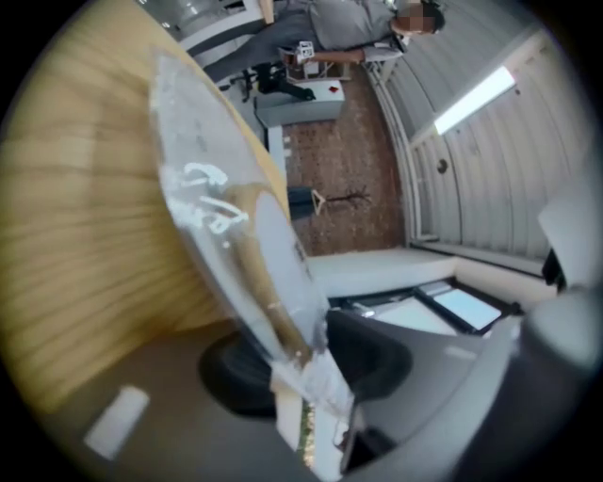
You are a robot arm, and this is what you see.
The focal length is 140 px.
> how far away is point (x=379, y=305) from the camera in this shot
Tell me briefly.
Point (x=379, y=305) sits about 1.40 metres away.
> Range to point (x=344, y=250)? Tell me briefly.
Maybe 2.55 metres.
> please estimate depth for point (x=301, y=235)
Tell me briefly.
About 2.58 metres.
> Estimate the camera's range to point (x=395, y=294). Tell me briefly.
About 1.37 metres from the camera.
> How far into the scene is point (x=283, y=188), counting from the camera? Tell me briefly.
0.41 metres or so.
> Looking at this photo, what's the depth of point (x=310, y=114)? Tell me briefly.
Point (x=310, y=114) sits about 2.07 metres away.
